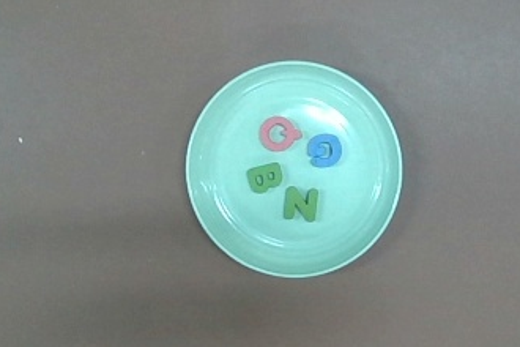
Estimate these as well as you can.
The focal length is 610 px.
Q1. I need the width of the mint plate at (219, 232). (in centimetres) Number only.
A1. 20.0

